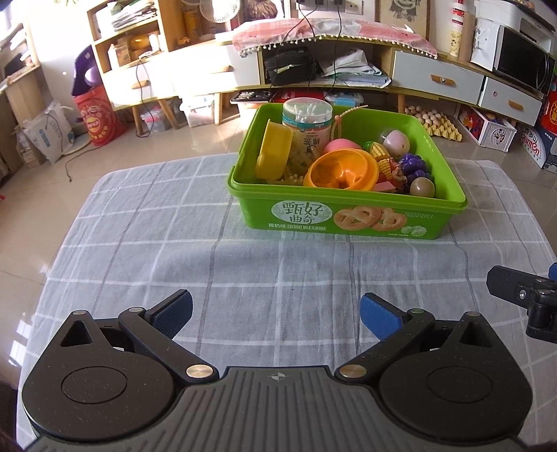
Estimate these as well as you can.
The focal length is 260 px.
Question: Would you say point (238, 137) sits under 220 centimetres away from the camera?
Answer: yes

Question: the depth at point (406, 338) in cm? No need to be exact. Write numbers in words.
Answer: seven centimetres

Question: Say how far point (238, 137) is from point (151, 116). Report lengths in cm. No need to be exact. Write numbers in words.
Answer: forty-eight centimetres

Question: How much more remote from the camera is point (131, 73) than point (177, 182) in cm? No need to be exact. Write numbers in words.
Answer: fifty-two centimetres

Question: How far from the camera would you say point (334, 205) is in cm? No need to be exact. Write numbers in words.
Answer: twenty-five centimetres

